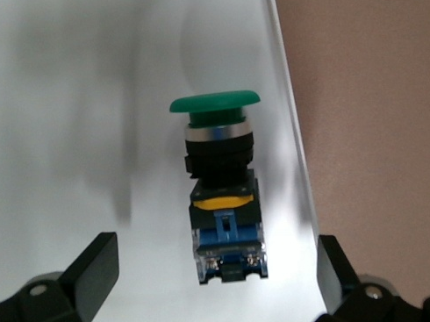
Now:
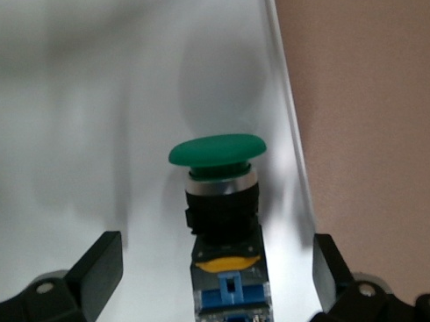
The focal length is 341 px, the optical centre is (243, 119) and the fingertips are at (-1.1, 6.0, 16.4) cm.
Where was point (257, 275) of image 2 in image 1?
[250, 214]
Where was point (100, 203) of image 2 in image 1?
[109, 174]
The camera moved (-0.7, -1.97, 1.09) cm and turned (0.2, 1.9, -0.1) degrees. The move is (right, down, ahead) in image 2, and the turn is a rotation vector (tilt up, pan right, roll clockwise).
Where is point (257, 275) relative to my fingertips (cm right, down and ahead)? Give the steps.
Same point in image 1: (250, 214)
Lens distortion: small
With the camera's turn undone = (250, 214) rotated by (-0.2, -1.9, 0.1) degrees = (239, 215)
Shift in y = 215 - 275 = -60 px
Pixels from centre = 215 - 119 = 96 px
Depth = (focal length * move down - pixels from centre * move ahead) / shift = (341 * (-1.97) - 96 * 1.09) / (-60) = (-671.77 - 104.64) / (-60) = -776.41 / (-60) = 12.9 cm
Right of the camera = (x - centre x) * depth / focal length = (257 - 243) * 12.9 / 341 = 0.5 cm
Down from the camera = (y - centre y) * depth / focal length = (275 - 119) * 12.9 / 341 = 5.9 cm
Offset = (right, down, depth) - fingertips = (0.5, 5.9, 12.9) - (-1.1, 6.0, 16.4) = (1.6, -0.1, -3.5) cm
Would the fingertips close on that exact spot? maybe
